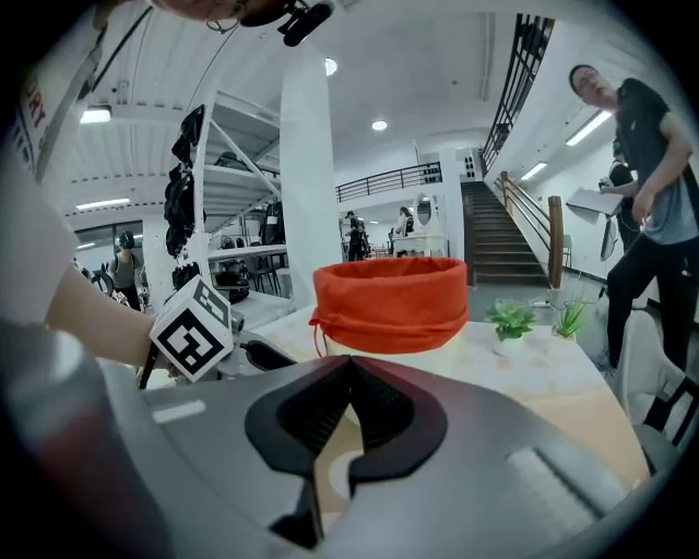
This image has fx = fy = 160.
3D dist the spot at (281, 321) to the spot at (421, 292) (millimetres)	492
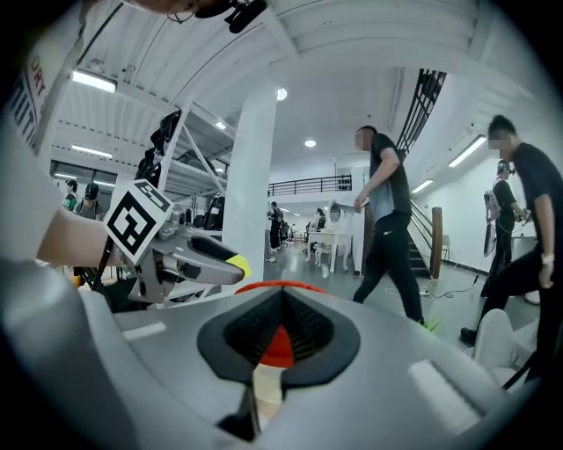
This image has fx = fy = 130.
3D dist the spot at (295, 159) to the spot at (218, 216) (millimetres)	7103
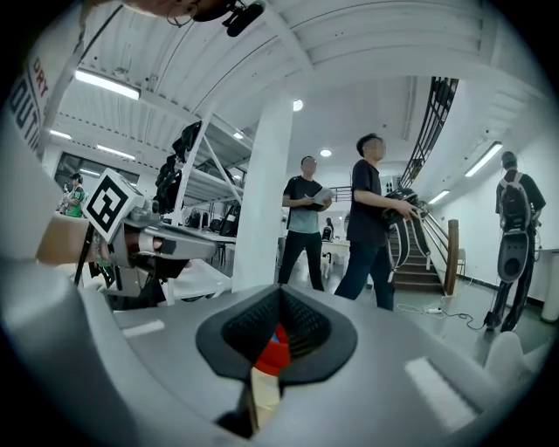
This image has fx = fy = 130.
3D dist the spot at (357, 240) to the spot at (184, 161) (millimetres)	1510
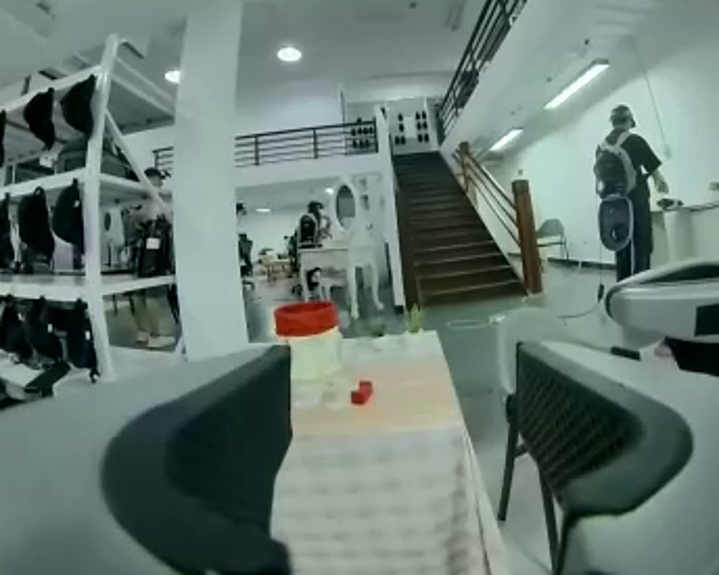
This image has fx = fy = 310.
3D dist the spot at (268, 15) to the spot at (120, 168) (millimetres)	5642
